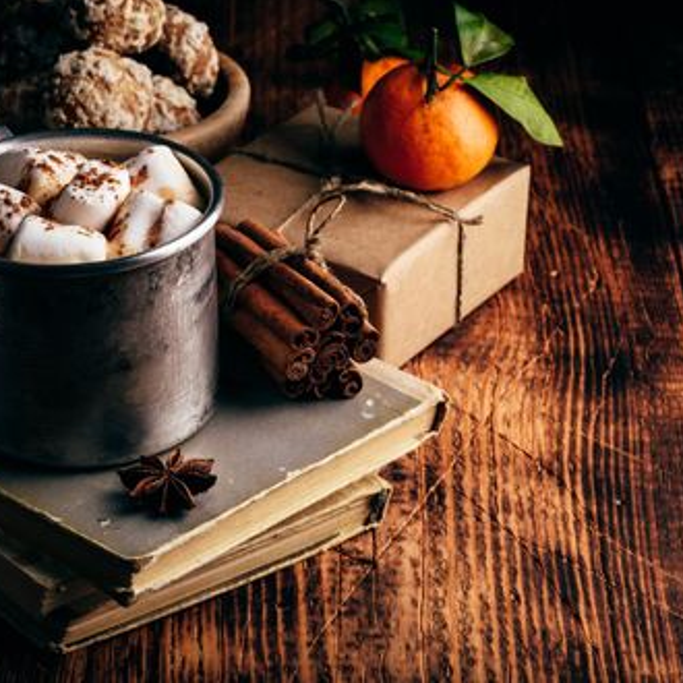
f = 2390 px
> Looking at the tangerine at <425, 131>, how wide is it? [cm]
Just about 5.2 centimeters.
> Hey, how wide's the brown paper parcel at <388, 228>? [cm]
Looks like 11.6 centimeters.
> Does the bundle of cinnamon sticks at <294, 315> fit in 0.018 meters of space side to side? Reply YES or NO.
NO
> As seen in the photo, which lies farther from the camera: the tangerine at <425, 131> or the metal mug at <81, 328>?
The tangerine is farther.
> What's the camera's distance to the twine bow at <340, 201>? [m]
Estimated at 0.895 meters.
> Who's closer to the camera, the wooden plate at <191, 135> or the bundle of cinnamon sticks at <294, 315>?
That would be the bundle of cinnamon sticks.
